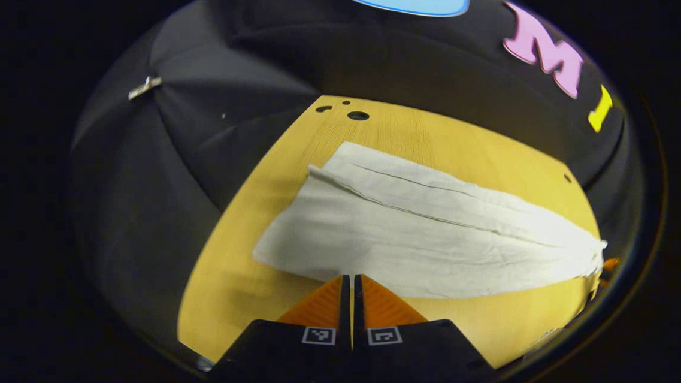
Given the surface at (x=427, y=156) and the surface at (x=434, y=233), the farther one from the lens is the surface at (x=427, y=156).
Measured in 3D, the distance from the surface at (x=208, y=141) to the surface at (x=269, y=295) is 52.9 cm.
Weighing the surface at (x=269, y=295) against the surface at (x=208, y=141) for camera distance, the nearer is the surface at (x=269, y=295).
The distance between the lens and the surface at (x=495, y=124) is 44.3 cm.
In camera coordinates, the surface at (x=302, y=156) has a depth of 33.0 cm.
